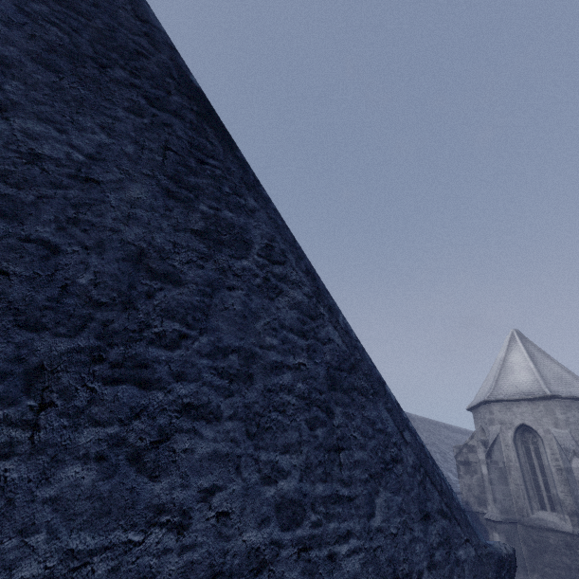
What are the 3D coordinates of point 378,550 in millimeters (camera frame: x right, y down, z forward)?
(653, 1905, 2224)

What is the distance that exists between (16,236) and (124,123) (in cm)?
115

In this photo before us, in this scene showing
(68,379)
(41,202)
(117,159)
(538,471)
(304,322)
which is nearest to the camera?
(68,379)

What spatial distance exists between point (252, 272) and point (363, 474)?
1812 millimetres

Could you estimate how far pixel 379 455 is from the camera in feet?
8.33

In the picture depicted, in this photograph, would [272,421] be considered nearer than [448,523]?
Yes

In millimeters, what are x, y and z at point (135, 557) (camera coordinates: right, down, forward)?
(-730, 1268, 1460)

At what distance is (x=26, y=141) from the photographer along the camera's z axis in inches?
71.6

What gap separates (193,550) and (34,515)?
2.49ft

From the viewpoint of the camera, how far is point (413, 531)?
8.09ft

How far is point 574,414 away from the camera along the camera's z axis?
13895 millimetres

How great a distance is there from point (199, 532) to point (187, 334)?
1.07 m

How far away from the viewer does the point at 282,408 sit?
7.13 ft

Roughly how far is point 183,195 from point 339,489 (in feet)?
8.09

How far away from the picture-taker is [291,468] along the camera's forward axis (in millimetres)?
2055

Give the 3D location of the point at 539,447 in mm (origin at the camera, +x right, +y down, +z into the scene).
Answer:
(11918, 7524, 14293)

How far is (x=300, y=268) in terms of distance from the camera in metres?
2.77

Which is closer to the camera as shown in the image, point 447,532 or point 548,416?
point 447,532

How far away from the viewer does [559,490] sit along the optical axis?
13.1 metres

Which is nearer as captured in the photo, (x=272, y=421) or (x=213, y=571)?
(x=213, y=571)

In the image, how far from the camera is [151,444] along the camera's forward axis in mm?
1650

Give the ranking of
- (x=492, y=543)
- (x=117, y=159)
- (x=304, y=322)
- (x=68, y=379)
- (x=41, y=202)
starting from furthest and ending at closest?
1. (x=492, y=543)
2. (x=304, y=322)
3. (x=117, y=159)
4. (x=41, y=202)
5. (x=68, y=379)

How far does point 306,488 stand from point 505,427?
18.0 meters
